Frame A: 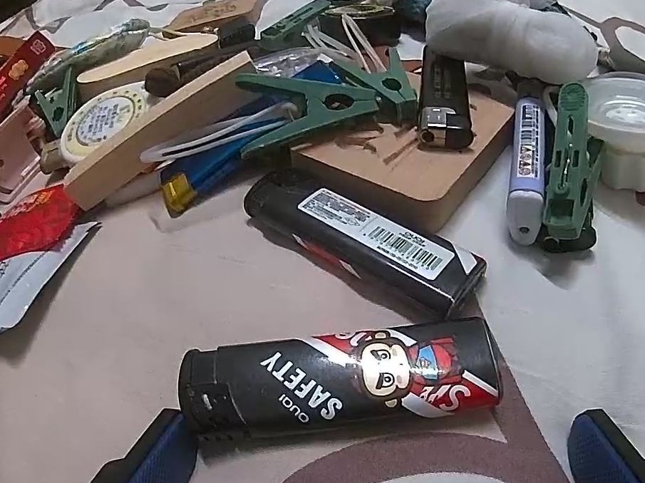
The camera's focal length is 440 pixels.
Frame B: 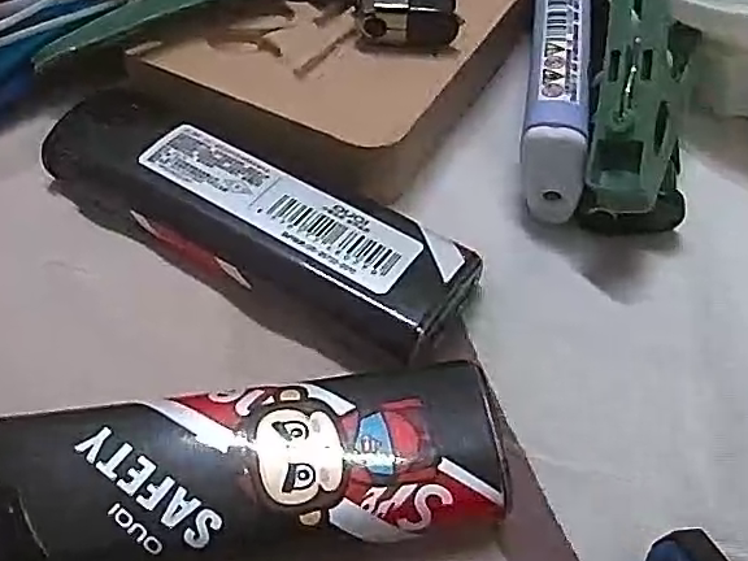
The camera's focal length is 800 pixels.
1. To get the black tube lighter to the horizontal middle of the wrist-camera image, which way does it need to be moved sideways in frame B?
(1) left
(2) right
2
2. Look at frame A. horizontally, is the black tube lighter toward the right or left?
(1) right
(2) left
1
